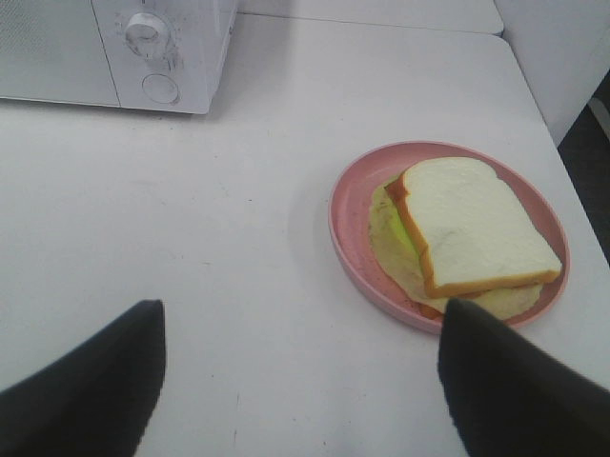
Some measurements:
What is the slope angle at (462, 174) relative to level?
2°

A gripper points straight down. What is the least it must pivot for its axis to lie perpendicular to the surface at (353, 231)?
4°

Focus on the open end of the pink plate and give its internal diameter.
19.5cm

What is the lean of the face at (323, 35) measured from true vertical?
90°

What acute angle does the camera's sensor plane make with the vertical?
53°

